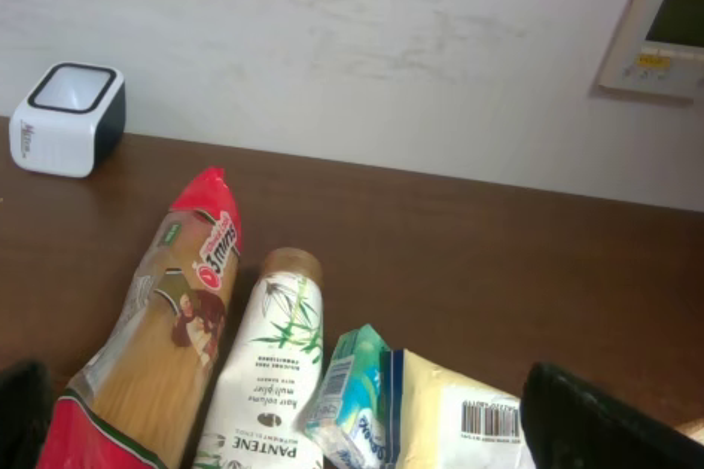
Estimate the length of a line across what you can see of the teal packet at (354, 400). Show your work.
Actual size ≈ 3.4 cm
Opposite edges: (315, 399), (381, 402)
Size in the image = √((381 − 315)² + (402 − 399)²) = 66 px
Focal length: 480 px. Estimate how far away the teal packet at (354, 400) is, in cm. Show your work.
Depth = focal length × actual size / size in the image = 480 × 3.4 / 66 = 24.7 cm
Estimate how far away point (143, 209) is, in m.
0.47
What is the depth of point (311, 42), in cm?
56.6
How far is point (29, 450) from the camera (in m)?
0.09
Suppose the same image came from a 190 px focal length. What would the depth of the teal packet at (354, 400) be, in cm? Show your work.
Depth = focal length × actual size / size in the image = 190 × 3.4 / 66 = 9.8 cm
